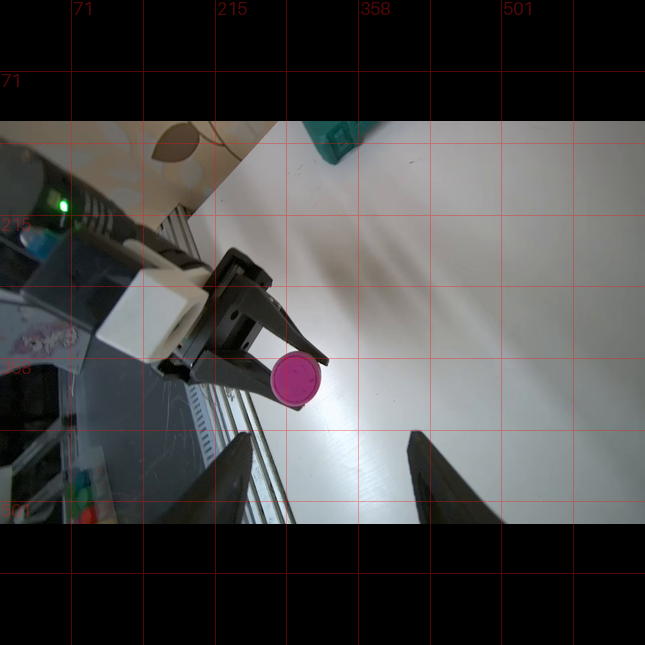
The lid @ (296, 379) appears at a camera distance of 159 mm.
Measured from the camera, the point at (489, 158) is 305 mm away.
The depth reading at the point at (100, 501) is 460 mm.
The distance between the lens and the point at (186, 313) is 113 mm.
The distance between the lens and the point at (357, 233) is 361 mm.
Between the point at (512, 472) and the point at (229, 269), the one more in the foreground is the point at (229, 269).
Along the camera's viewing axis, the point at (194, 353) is 166 mm out.
